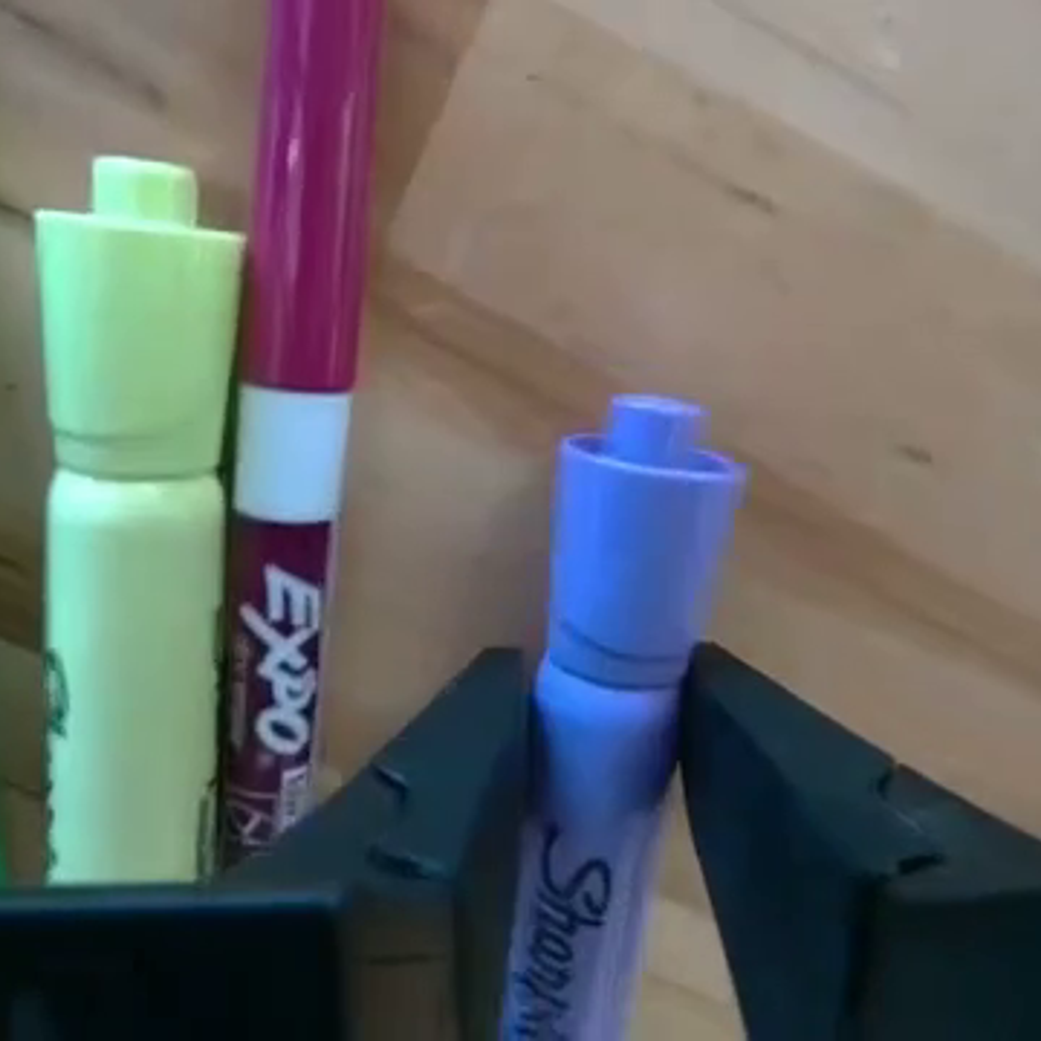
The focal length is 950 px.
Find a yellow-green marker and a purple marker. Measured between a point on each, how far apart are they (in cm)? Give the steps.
Yellow-green marker: pixel (128, 579), depth ~ 9.2 cm
Purple marker: pixel (617, 579), depth ~ 9.0 cm
Difference across the image ~ 4.8 cm
Depth difference = 9.2 - 9.0 = 0.2 cm
Total distance = sqrt(difference across the image**2 + depth difference**2) = sqrt(4.8**2 + 0.2**2) = 4.8 cm
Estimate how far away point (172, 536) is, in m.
0.09
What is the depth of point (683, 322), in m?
0.10
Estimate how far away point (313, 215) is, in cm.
9.1
